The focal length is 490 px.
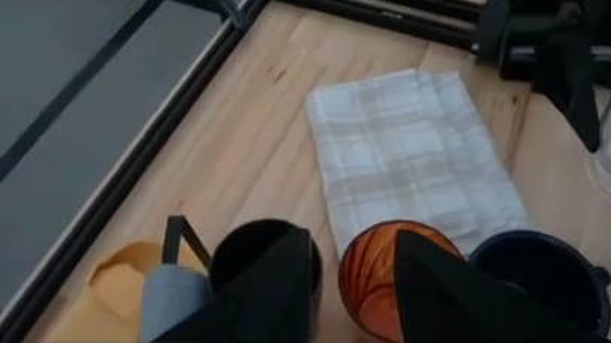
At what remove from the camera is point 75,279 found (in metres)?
0.52

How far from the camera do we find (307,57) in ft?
2.18

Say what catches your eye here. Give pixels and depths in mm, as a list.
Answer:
- black frame rail (133, 184): 579 mm
- faceted orange cup (381, 280): 433 mm
- black cup (241, 250): 350 mm

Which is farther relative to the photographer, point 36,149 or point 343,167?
point 36,149

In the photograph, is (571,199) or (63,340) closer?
(63,340)

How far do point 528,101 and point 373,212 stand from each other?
259mm

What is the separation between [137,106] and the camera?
178.6cm

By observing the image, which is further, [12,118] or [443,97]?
[12,118]

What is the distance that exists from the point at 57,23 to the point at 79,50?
0.22 metres

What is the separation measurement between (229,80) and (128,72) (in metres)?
1.38

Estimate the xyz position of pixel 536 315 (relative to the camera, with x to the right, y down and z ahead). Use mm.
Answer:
(32, 20, 66)

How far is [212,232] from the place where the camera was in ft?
1.77

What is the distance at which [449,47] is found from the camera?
0.66m

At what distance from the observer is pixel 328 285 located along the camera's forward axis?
455 millimetres

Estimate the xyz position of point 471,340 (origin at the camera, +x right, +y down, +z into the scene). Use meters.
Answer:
(0.023, 0.023, 0.067)

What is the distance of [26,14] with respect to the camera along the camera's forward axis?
2.13 metres

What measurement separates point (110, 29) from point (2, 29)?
0.49 meters

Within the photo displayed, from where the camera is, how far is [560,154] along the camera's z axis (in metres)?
0.55
